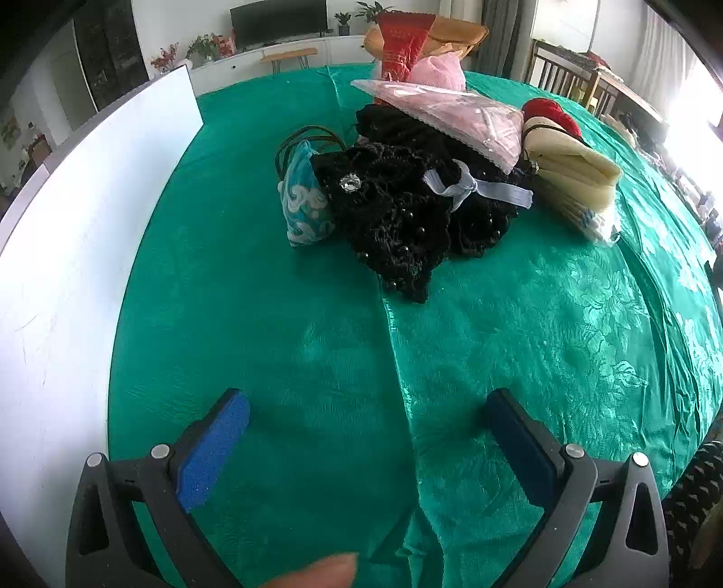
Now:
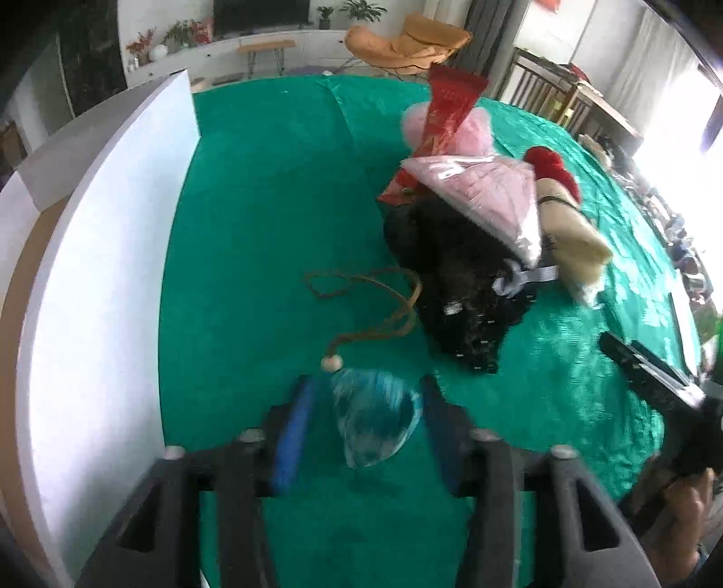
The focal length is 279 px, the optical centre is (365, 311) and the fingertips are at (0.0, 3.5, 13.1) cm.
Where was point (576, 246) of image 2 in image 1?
[567, 162]
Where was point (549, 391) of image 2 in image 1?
[555, 337]
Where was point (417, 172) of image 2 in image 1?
[370, 88]
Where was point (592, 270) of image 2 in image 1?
[596, 192]
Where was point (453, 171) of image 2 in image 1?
[411, 91]
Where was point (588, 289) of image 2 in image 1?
[598, 218]
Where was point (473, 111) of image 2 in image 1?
[442, 56]
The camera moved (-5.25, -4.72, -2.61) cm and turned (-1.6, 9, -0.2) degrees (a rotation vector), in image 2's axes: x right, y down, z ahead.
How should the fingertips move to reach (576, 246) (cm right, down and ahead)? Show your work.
Match in image 1: (567, 162)
Lens distortion: too large to triangulate
Estimated depth ≈ 16.2 cm
Right of the camera ≈ 15.9 cm
Down from the camera ≈ -4.9 cm
From the fingertips = (right, down, depth) - fingertips = (15.9, -4.9, 16.2) - (0.0, 3.5, 13.1) = (15.9, -8.4, 3.1) cm
Is that point where the fingertips would close? no
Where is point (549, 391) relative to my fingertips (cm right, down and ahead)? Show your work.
Match in image 1: (555, 337)
Lens distortion: too large to triangulate
Estimated depth ≈ 16.1 cm
Right of the camera ≈ 13.1 cm
Down from the camera ≈ 5.7 cm
From the fingertips = (right, down, depth) - fingertips = (13.1, 5.7, 16.1) - (0.0, 3.5, 13.1) = (13.1, 2.2, 3.0) cm
Is that point where the fingertips would close? no
